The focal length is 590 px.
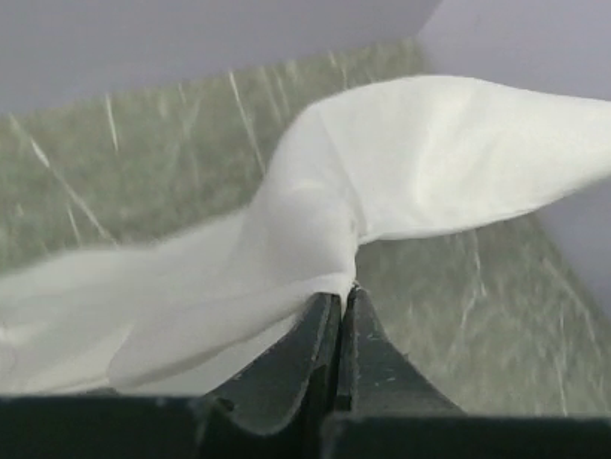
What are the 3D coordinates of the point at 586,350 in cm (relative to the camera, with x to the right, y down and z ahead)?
(37.2, 16.2, 73.6)

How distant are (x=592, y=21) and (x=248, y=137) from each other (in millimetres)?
456

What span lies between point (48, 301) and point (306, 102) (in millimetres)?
382

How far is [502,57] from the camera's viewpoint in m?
0.811

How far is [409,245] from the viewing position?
2.265 ft

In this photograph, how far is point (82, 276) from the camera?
0.517m

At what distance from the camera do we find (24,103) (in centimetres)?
56.2

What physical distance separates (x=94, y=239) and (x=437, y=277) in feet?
1.234

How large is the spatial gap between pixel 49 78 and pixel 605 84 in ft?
2.098

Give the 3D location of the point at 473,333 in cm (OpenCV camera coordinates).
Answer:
(19.7, 12.2, 66.8)

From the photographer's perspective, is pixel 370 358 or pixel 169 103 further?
pixel 169 103

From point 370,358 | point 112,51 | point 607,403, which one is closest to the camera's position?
point 370,358

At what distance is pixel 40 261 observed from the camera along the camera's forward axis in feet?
1.671

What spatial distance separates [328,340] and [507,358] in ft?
2.054

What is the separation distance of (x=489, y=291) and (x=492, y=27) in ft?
1.251

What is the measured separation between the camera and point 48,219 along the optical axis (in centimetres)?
52.9

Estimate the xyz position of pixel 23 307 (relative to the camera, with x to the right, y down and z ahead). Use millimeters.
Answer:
(-222, 62, 487)

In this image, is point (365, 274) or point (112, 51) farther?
point (365, 274)

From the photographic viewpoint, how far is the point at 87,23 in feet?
1.716

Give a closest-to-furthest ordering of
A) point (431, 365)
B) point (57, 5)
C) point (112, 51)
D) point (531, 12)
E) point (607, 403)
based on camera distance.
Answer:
point (57, 5) → point (112, 51) → point (431, 365) → point (607, 403) → point (531, 12)

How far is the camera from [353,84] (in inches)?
30.89

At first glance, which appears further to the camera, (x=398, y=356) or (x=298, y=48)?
(x=298, y=48)

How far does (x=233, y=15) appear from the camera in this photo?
2.037 feet
